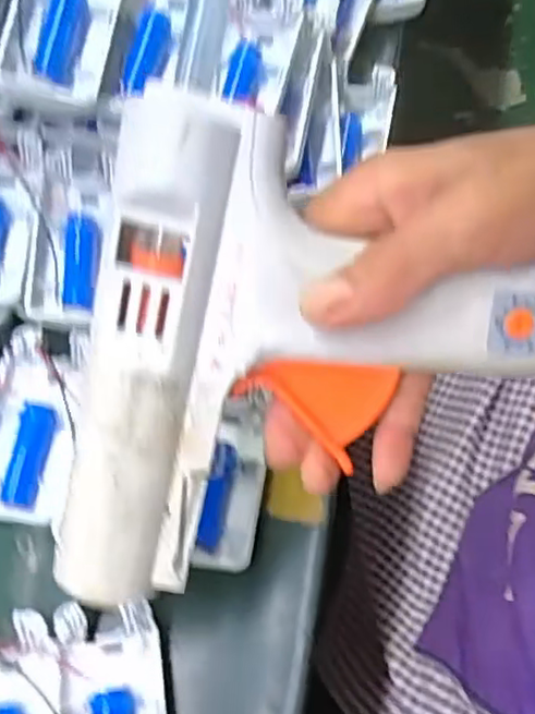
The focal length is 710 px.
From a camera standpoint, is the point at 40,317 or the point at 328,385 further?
the point at 40,317

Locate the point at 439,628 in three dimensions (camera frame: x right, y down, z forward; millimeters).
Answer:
(122, 192, 466)

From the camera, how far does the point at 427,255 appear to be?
0.711ft

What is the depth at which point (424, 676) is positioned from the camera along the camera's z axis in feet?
1.47

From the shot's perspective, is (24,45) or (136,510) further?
(24,45)

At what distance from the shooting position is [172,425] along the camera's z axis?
23.6 cm

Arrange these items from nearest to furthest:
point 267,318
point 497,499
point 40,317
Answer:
point 267,318, point 40,317, point 497,499

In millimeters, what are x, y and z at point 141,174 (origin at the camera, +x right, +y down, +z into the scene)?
(-35, -51, 222)

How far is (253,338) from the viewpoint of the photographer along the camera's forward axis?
0.23 m

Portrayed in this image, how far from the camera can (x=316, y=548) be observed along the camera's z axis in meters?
0.32

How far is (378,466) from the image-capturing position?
244 mm

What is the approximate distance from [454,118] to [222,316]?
4.095ft

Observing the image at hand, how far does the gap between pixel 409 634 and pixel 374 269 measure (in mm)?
352

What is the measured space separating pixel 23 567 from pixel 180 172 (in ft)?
0.68

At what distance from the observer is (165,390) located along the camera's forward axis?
0.762 ft

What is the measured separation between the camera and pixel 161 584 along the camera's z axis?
0.826ft

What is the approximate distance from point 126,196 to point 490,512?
1.251 feet

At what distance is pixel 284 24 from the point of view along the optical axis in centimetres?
39.0

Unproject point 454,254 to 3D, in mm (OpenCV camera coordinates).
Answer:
(58, -30, 218)

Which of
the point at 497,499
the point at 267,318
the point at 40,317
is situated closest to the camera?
the point at 267,318

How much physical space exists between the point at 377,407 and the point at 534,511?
0.826 feet

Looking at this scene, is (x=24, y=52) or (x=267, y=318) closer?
(x=267, y=318)
